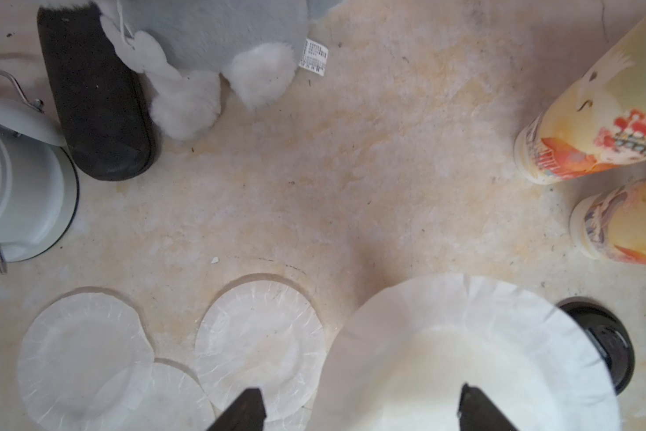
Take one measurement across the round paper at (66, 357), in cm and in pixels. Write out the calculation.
True size ≈ 11.6 cm
Edge pixels: (23, 338), (142, 391)
Size in the image = √((142 - 23)² + (391 - 338)²) = 130 px
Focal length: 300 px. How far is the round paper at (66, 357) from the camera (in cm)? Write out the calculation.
Distance from the camera = focal length × true size / size in the image = 300 × 11.6 / 130 = 26.8 cm
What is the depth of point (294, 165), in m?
0.29
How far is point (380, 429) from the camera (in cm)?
11.2
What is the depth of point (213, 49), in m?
0.21
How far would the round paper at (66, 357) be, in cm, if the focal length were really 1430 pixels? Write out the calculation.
Distance from the camera = focal length × true size / size in the image = 1430 × 11.6 / 130 = 127.6 cm
